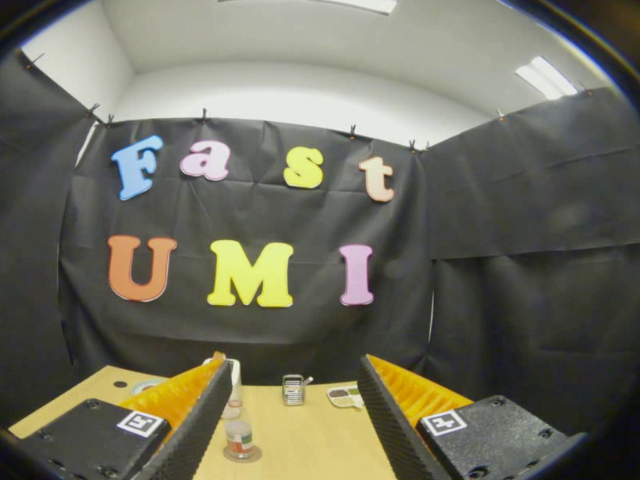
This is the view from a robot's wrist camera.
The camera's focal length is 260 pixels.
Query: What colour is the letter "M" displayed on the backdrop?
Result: The letter "M" is yellow.
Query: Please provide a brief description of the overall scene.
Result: A two-fingered gripper is positioned before a light wooden table on which several small items are placed. Dark fabric hangs around the workspace, and large colourful cut-out letters are displayed on it. Ceiling lights are visible above.
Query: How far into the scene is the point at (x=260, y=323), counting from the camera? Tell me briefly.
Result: Somewhere near 97.0 cm.
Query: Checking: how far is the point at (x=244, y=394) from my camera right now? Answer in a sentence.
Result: Its depth is about 74.4 cm.
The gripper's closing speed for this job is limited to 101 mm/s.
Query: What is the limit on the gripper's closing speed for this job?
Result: The gripper's closing speed is limited to 101 mm/s.
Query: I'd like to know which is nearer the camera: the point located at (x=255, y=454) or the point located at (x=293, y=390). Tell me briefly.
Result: Closer: the point located at (x=255, y=454)
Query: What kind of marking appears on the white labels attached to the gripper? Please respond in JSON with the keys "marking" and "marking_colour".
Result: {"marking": "square fiducial-style pattern", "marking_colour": "black"}
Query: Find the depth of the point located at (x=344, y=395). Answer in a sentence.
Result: It's about 75.9 cm away.
